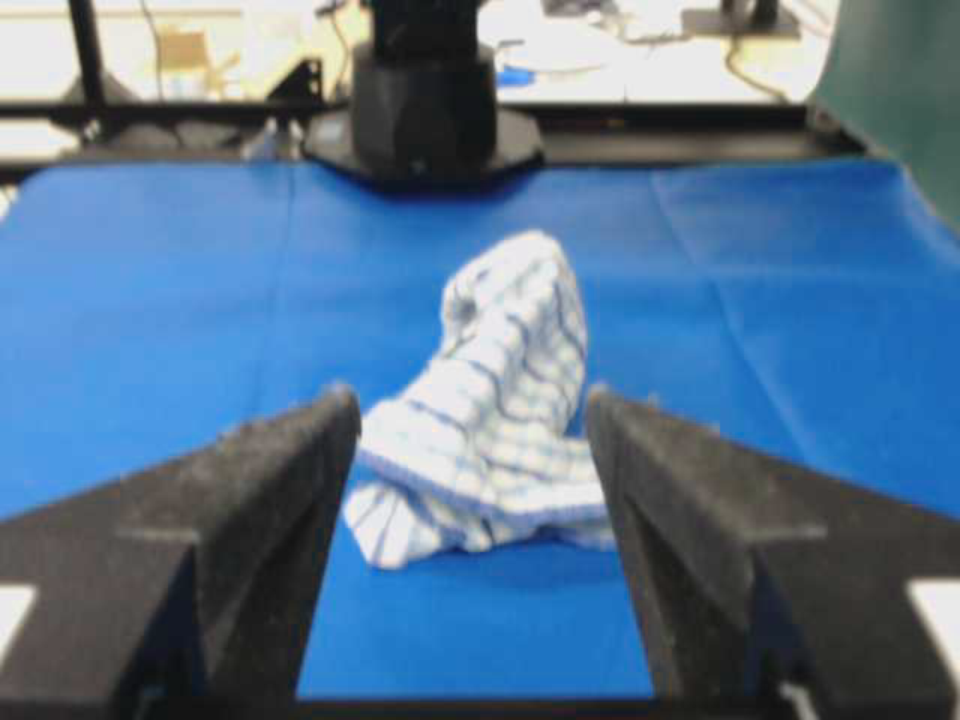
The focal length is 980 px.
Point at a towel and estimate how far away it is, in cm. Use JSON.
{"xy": [468, 453], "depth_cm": 40.1}
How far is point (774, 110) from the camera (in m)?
0.959
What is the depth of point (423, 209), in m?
0.747
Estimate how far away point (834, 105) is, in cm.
91.5
